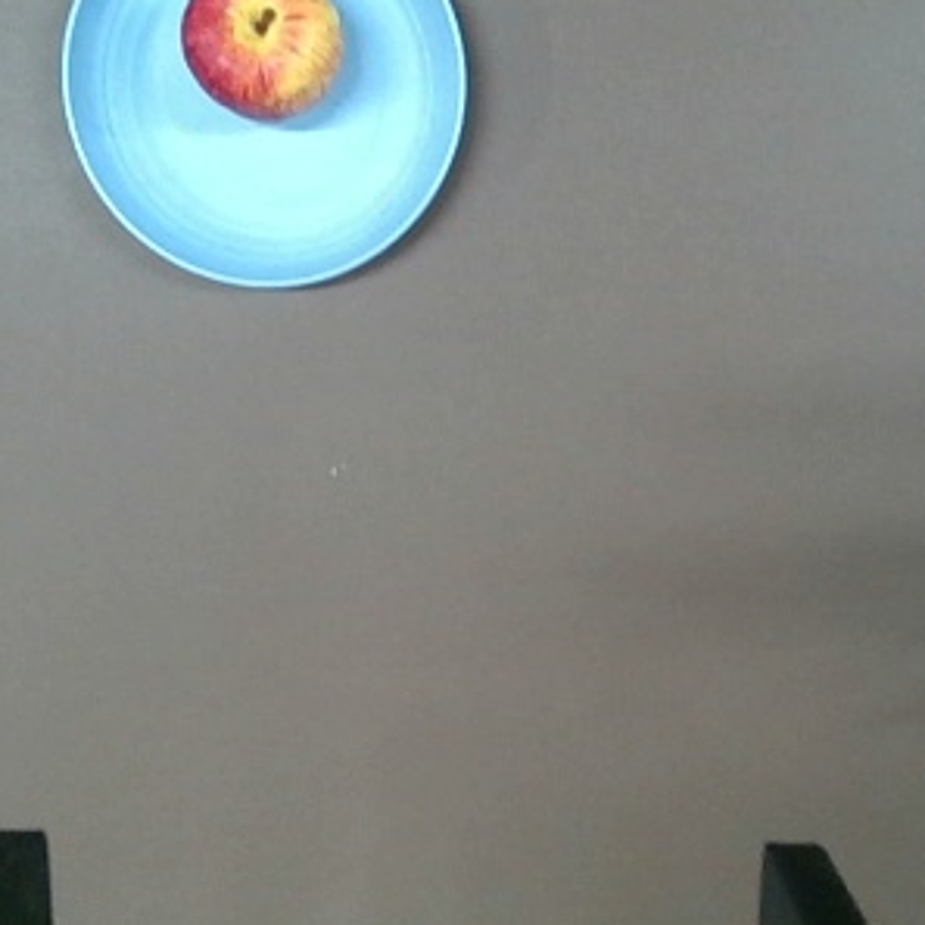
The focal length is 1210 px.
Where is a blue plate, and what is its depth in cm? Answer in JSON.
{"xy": [297, 200], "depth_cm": 62.0}
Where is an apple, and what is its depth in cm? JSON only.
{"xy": [263, 23], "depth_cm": 54.7}
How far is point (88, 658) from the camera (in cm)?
67.3
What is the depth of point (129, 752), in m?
0.683
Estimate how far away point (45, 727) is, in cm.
68.0
